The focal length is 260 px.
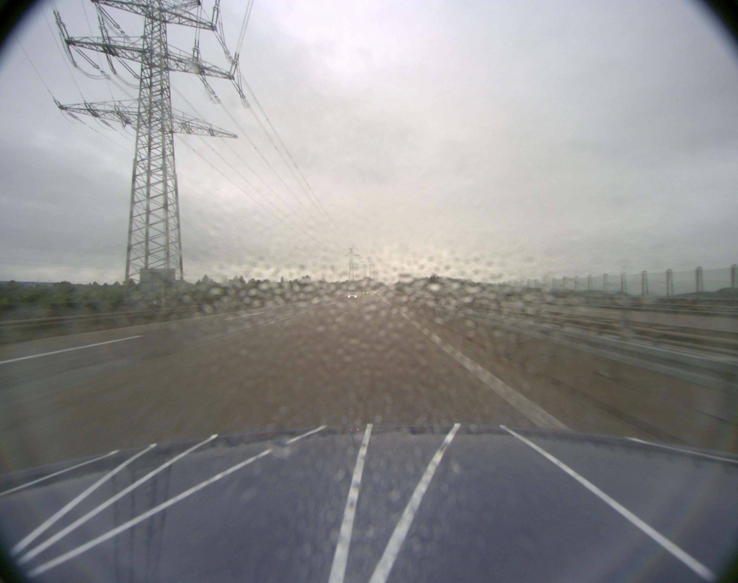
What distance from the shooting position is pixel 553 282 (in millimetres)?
36342

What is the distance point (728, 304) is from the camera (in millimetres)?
18363

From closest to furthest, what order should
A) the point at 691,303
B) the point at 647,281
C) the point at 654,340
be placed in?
the point at 654,340
the point at 691,303
the point at 647,281

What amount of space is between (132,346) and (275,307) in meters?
22.5

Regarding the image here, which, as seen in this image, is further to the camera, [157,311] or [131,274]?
[131,274]

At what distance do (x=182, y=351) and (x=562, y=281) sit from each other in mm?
41661

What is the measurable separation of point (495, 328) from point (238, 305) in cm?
2900

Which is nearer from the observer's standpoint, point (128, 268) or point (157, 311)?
point (157, 311)

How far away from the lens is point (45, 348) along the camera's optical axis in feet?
30.4

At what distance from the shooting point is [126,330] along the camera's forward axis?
13.6 m

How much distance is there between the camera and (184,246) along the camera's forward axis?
5173 centimetres

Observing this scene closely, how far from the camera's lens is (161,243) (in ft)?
166

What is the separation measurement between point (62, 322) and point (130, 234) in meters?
43.9

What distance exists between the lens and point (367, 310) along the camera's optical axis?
848 inches

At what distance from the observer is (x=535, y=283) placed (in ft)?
134

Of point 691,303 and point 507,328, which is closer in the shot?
point 507,328

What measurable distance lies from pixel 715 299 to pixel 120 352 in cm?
3507

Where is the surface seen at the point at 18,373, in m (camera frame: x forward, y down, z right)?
(6.09, 1.87, -8.26)

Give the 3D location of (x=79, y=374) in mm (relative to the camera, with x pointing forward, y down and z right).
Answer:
(5943, 1841, -6679)

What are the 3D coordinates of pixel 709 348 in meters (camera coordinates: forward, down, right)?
(4.44, 0.92, 5.82)

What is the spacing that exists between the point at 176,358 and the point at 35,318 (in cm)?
1107

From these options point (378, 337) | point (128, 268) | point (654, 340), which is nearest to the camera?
point (654, 340)

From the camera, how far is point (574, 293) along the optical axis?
108ft
